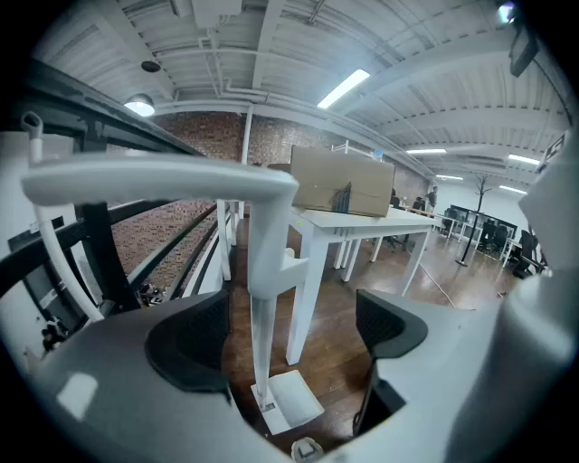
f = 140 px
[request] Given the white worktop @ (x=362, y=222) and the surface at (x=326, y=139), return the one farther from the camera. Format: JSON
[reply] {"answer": "surface at (x=326, y=139)"}
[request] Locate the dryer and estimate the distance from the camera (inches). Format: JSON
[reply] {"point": null, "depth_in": null}
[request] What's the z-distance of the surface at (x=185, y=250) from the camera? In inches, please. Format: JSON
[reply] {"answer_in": 101.2}
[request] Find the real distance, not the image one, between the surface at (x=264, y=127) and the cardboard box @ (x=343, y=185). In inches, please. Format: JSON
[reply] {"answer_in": 122.8}
